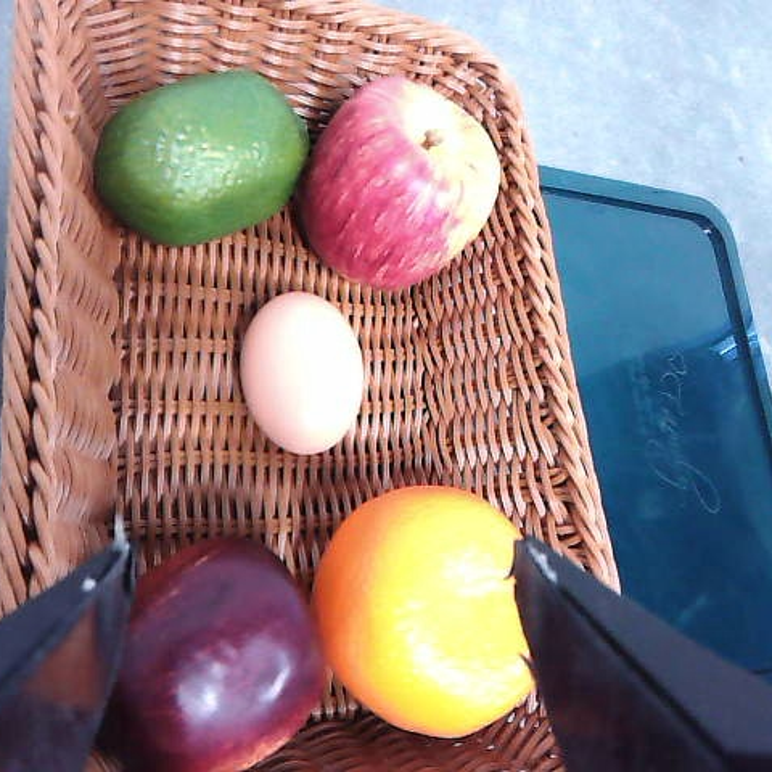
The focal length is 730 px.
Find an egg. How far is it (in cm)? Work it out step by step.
Position in the image: (303, 373)
Endpoints: (292, 293), (312, 454)
Size in pixels = √((312 − 292)² + (454 − 293)²) = 162 px
Actual size ≈ 5.9 cm
Depth = focal length × actual size ÷ size in pixels = 730 × 5.9 ÷ 162 = 26.6 cm
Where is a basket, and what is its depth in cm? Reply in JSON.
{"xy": [61, 322], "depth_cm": 21.0}
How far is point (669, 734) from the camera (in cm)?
7.9
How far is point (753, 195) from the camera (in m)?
0.479
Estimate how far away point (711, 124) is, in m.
0.485
